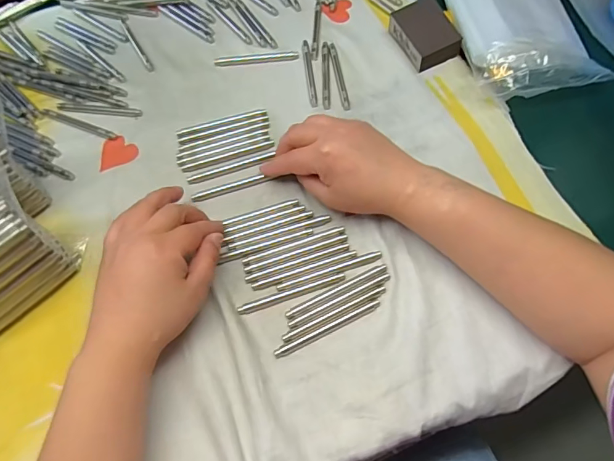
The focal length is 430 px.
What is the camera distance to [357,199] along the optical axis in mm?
359

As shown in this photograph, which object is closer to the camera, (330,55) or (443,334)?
(443,334)

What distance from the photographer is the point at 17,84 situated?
1.594ft

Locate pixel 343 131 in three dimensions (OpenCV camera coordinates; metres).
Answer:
(0.030, -0.081, 0.355)

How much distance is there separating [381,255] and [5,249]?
0.951ft

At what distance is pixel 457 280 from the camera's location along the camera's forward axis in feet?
1.205

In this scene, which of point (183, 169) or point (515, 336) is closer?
point (515, 336)

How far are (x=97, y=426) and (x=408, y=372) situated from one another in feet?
0.708

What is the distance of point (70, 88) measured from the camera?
1.554ft

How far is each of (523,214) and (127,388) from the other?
308mm

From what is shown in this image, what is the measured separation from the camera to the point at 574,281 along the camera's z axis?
0.305m

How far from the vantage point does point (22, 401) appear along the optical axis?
1.133 ft

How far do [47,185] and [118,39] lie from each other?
20.6 cm

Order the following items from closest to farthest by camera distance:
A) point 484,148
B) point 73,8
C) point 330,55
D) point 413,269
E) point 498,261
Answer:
point 498,261, point 413,269, point 484,148, point 330,55, point 73,8

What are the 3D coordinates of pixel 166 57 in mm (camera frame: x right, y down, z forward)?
(-163, -200, 501)

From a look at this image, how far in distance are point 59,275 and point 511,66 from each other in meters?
0.461

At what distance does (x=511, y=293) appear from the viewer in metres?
0.331

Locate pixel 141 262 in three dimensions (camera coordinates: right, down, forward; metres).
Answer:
(-0.116, 0.023, 0.304)

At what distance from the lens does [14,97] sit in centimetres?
47.6

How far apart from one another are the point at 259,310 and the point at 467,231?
0.584 feet

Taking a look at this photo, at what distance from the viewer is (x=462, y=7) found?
48.8 cm

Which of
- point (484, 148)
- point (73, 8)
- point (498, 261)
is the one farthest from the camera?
point (73, 8)

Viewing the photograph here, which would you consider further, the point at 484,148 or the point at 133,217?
the point at 484,148
